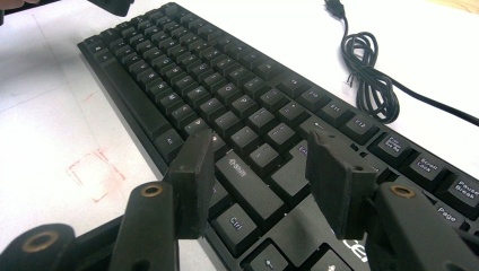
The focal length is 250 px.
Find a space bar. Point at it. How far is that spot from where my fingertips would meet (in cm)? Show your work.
Where the fingertips would meet: at (258, 149), depth ≈ 11.2 cm
Space bar: at (154, 122), depth ≈ 17.6 cm
Ahead = object depth - fingertip depth = 17.6 - 11.2 = 6.4 cm
Right of the fingertips ≈ -7.0 cm
Down from the fingertips ≈ -1.6 cm
Total distance = √(ahead² + right² + down²) = √(6.4² + (-7.0)² + (-1.6)²) = 9.6 cm
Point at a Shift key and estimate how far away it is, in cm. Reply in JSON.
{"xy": [263, 206], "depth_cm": 12.9}
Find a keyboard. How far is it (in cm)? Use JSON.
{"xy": [190, 81], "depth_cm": 19.9}
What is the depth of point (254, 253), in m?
0.117
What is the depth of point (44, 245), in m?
0.052
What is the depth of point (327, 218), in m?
0.085
